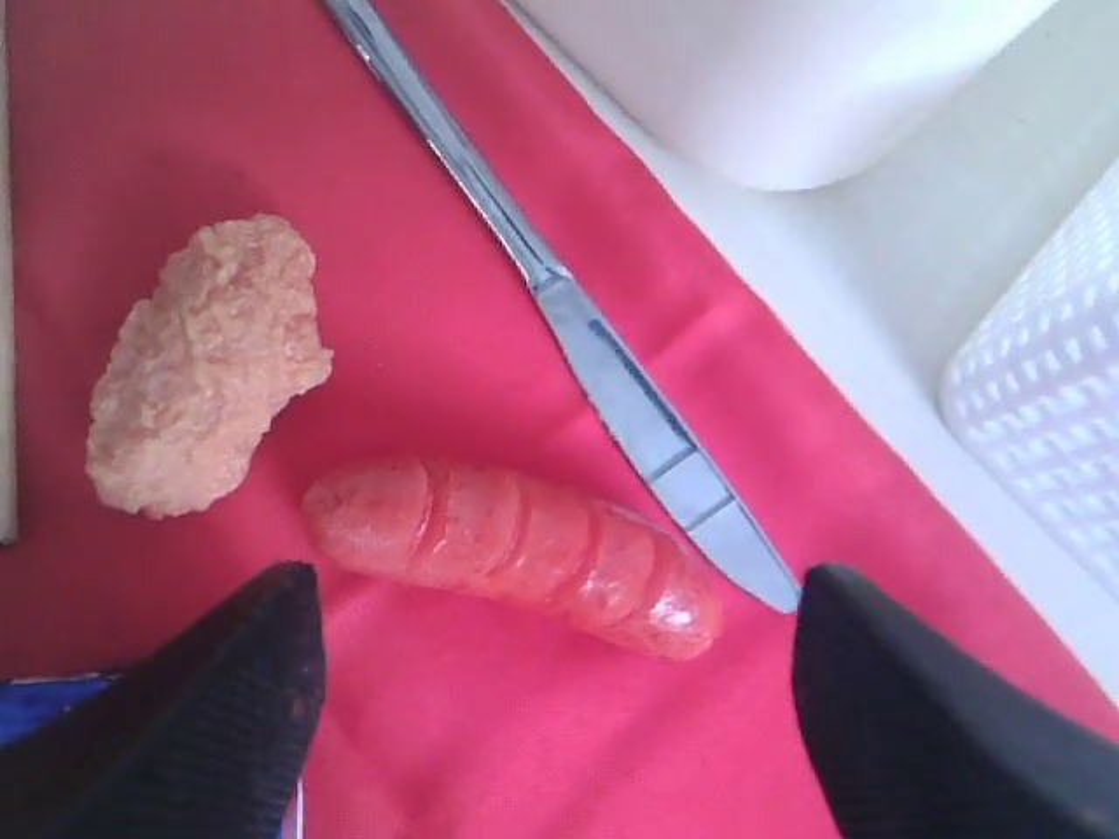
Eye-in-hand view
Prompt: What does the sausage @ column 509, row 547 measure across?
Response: ~27 mm

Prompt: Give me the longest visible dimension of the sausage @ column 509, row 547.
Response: ~94 mm

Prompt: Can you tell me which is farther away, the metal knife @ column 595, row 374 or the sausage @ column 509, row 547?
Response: the metal knife

